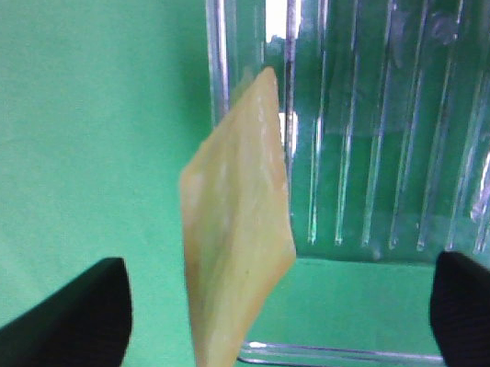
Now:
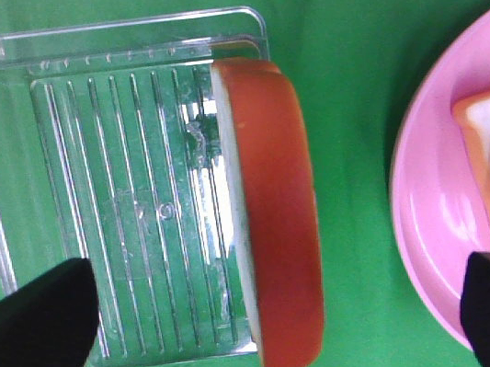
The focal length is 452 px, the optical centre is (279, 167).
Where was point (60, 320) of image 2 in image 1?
on the gripper
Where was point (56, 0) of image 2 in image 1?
out of view
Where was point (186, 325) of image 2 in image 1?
[411, 215]
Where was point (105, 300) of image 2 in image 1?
[302, 158]
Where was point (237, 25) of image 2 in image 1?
out of view
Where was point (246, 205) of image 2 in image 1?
moved
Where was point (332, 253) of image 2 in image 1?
out of view
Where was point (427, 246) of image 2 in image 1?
out of view
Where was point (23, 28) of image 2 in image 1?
out of view
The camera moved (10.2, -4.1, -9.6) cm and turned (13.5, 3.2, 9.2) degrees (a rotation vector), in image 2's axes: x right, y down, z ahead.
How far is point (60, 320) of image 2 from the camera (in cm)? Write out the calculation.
Match in image 1: it moves with the camera, so can't triangulate
Depth ≈ 10.1 cm
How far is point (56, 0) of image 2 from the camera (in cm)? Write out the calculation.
Match in image 1: out of view, so can't triangulate
Depth ≈ 23.5 cm
